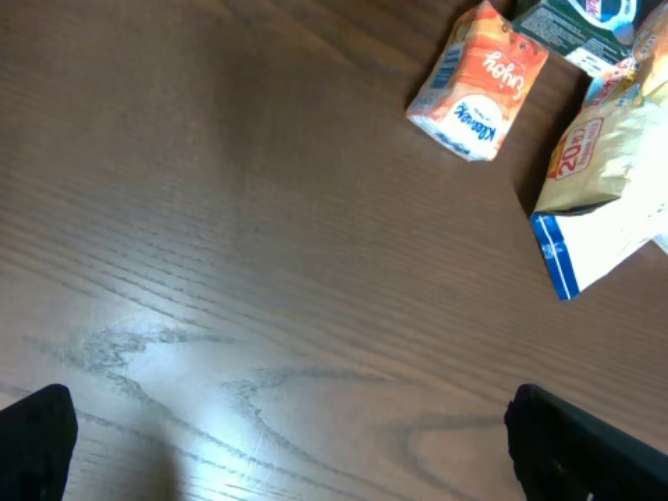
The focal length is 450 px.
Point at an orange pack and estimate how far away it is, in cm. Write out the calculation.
Pixel: (471, 98)
Opposite edges: (440, 59), (520, 104)
Size in pixels = √((520 - 440)² + (104 - 59)²) = 92 px
Physical size ≈ 5.2 cm
Depth = focal length × physical size / size in pixels = 450 × 5.2 / 92 = 25.4 cm
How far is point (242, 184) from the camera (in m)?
0.270
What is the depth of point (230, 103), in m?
0.262
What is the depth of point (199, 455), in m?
0.291
